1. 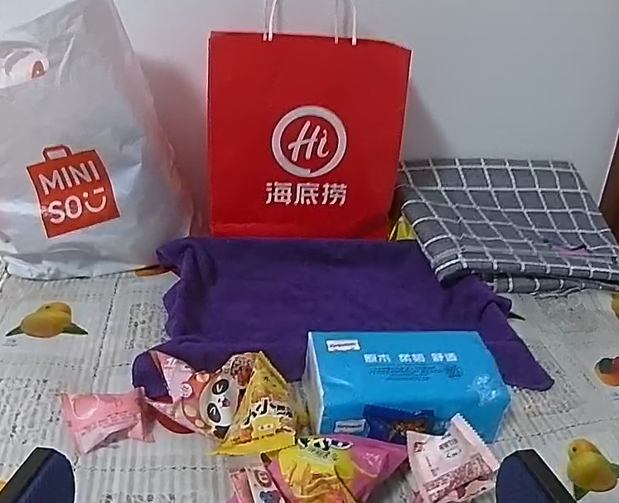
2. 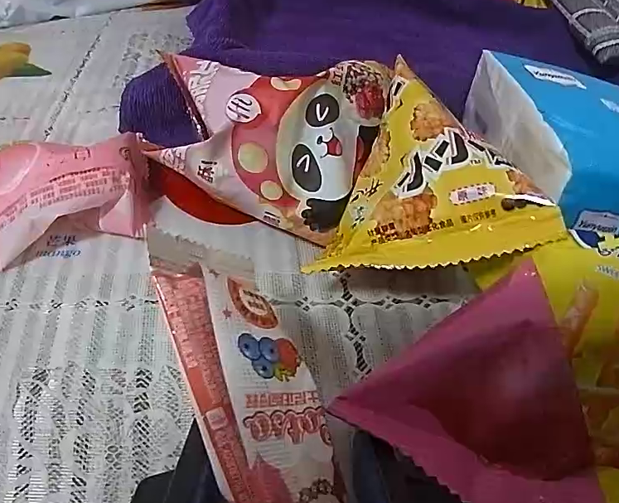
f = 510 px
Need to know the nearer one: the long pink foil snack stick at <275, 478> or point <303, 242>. the long pink foil snack stick at <275, 478>
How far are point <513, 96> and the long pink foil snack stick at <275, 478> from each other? about 15.9 centimetres
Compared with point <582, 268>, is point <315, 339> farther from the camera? yes
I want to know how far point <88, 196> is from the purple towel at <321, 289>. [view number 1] about 28.1 centimetres
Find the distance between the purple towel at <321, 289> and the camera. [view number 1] about 57.9 centimetres
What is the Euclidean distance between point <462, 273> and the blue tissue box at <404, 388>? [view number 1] about 24.7 centimetres
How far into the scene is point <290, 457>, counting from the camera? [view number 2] about 8.8 centimetres
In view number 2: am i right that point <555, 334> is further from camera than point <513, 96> no
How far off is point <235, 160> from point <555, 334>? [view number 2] about 10.6 centimetres
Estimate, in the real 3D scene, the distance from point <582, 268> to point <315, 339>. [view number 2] about 7.9 centimetres
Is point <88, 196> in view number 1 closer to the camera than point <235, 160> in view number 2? no
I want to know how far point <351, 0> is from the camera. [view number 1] about 60.4 centimetres
